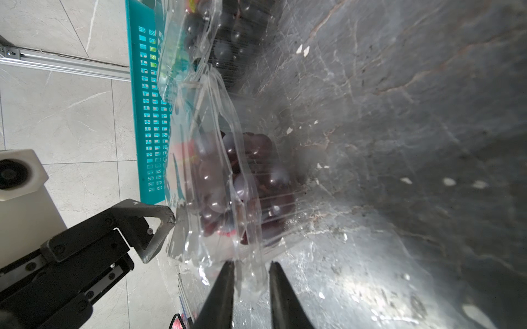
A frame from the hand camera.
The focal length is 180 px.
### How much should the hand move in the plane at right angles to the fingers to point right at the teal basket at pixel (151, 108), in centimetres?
Left by 17.3 cm, then up by 2.8 cm

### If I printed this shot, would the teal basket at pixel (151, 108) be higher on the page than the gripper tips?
Yes

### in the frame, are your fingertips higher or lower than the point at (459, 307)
Higher

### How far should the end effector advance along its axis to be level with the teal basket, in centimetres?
Roughly 25.0 cm

